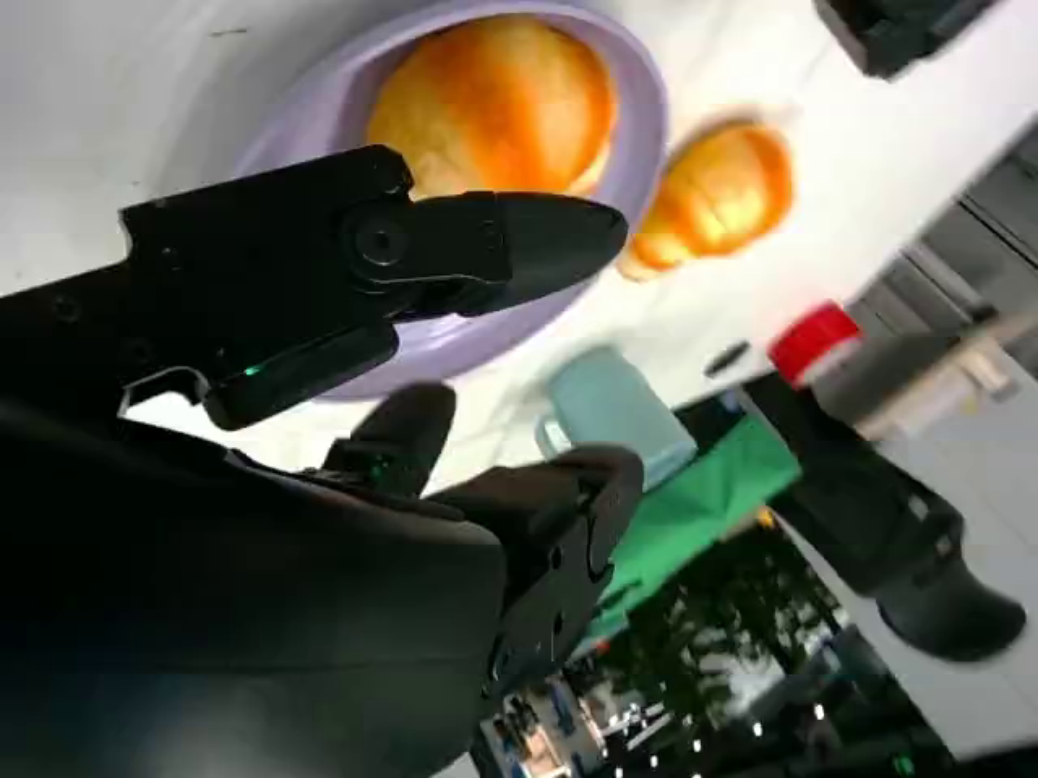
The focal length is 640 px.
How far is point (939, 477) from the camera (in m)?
1.83
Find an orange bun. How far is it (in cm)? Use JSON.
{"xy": [498, 104], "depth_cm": 19.2}
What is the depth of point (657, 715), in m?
4.12
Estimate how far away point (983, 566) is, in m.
1.76
